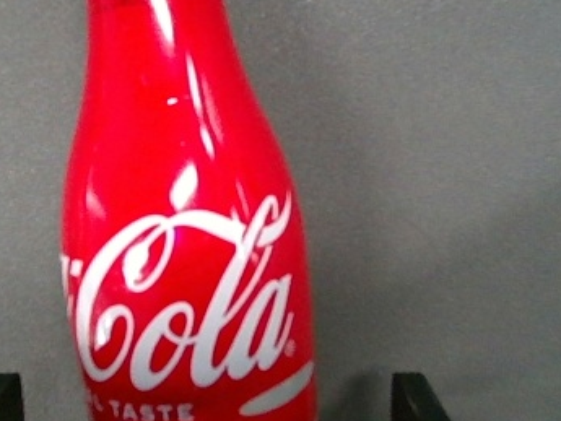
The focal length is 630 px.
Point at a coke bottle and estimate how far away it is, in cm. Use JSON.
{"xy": [184, 251], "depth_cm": 11.1}
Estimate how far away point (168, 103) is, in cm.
11.5
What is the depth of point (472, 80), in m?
0.155
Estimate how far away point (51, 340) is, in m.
0.167
